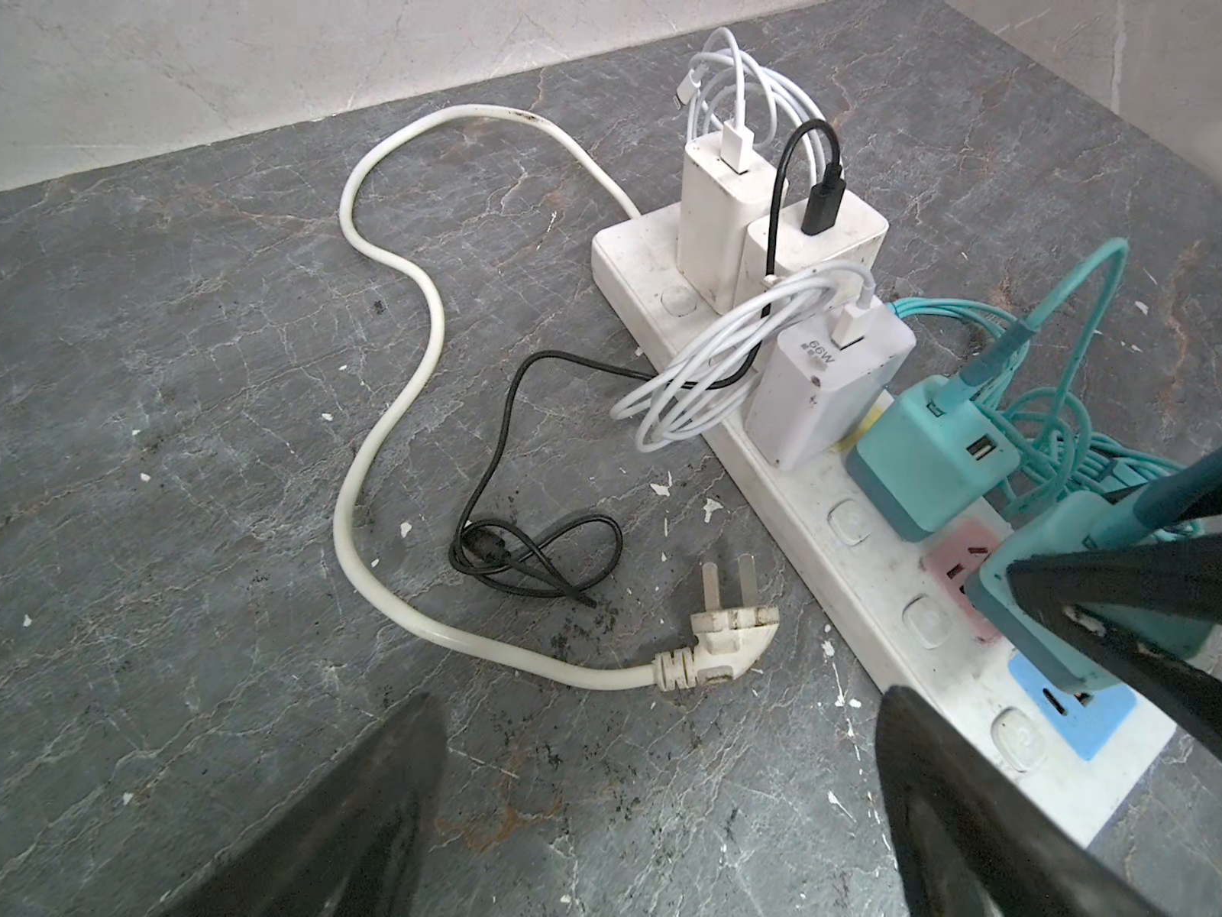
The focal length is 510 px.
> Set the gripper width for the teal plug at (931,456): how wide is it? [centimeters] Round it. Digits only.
5
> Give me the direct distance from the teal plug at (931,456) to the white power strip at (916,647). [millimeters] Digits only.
65
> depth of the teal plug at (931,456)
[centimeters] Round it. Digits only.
18
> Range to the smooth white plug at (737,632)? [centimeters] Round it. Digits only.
19
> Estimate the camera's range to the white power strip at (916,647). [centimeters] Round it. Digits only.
18
